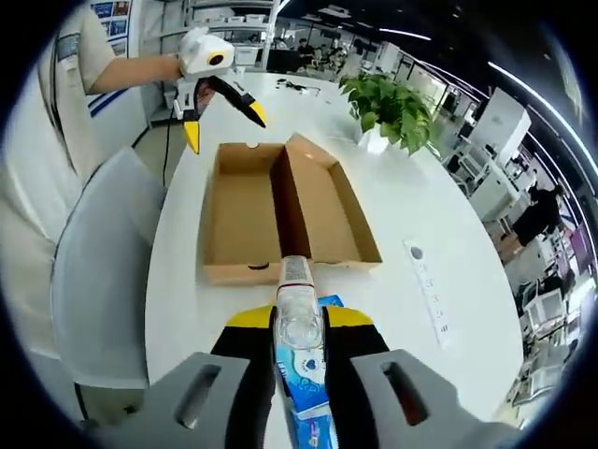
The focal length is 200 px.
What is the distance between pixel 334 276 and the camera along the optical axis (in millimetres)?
357

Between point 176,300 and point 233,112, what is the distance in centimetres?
72.4

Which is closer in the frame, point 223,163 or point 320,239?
point 320,239

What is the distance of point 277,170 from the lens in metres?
0.46

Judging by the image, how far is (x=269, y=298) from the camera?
30.8cm

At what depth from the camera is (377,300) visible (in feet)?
1.12

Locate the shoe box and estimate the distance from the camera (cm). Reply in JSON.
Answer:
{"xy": [280, 210], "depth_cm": 41.8}

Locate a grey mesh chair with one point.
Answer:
[98,271]

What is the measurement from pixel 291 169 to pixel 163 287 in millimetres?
330

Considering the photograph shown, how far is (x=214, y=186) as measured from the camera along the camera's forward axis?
0.36m

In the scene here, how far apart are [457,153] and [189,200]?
146.95 inches

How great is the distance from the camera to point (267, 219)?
0.40 m

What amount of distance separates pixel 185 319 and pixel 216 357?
276 mm

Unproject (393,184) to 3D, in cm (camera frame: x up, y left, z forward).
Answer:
(11.9, -31.0, 58.9)

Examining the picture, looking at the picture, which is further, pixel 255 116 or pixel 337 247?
pixel 337 247

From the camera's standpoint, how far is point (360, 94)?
1.762 ft

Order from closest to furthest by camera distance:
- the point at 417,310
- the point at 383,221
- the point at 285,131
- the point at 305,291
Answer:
the point at 305,291, the point at 417,310, the point at 383,221, the point at 285,131

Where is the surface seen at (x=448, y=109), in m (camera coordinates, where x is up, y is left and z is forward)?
(3.158, -4.217, 3.719)

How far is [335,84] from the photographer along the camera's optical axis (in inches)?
55.91
